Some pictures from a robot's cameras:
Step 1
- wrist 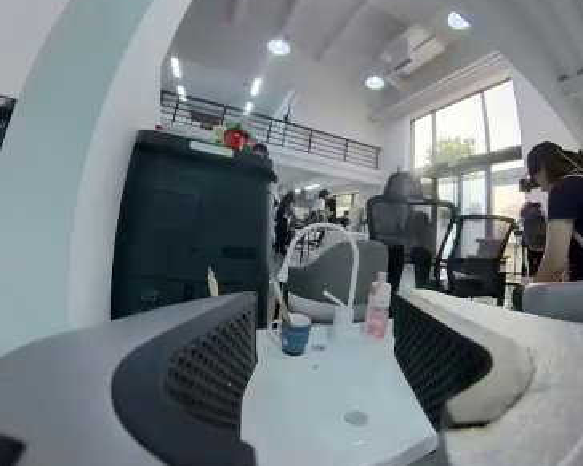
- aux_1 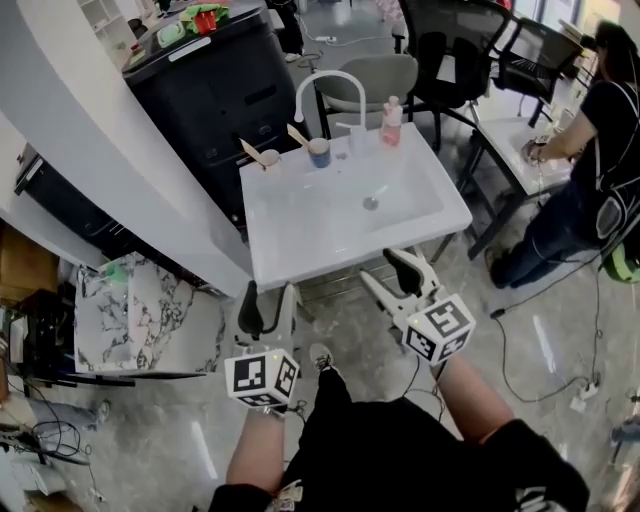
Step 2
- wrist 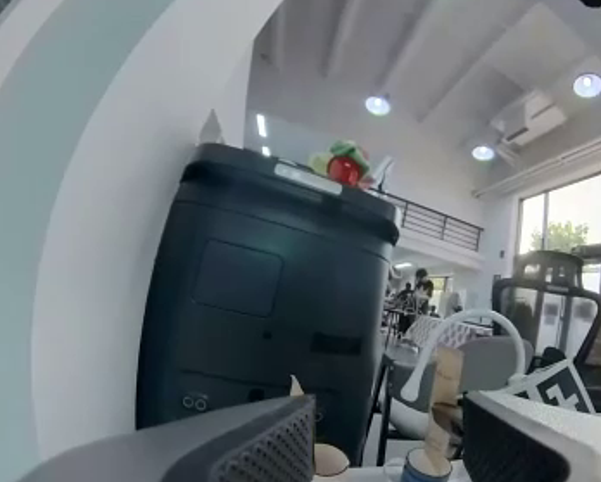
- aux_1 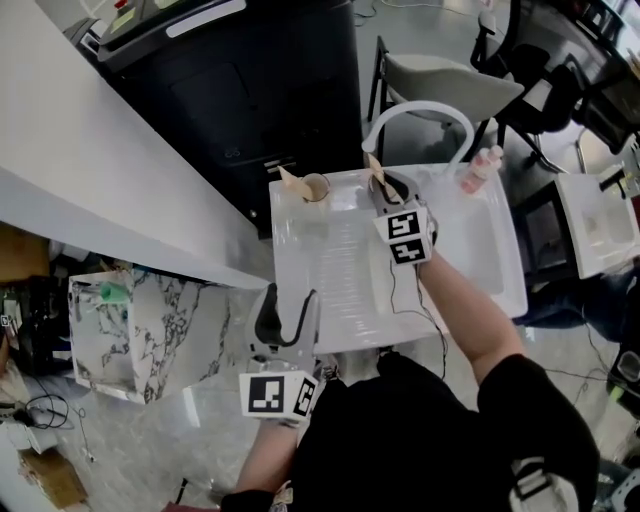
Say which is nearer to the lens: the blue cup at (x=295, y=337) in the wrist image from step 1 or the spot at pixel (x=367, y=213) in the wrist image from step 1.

The blue cup at (x=295, y=337) in the wrist image from step 1

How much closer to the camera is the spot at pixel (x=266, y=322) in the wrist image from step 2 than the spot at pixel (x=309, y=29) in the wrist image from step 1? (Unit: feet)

13.0 feet

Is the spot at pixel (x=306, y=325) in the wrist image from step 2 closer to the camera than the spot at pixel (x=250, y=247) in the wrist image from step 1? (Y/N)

Y

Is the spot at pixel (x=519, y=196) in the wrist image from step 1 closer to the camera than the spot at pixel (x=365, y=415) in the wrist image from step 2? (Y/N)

N

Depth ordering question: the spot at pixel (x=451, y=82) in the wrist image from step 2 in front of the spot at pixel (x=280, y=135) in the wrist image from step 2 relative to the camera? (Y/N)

Y

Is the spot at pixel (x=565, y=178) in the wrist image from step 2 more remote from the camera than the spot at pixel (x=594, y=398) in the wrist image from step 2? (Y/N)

Y

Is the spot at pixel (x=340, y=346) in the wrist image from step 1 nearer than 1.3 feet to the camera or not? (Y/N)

N

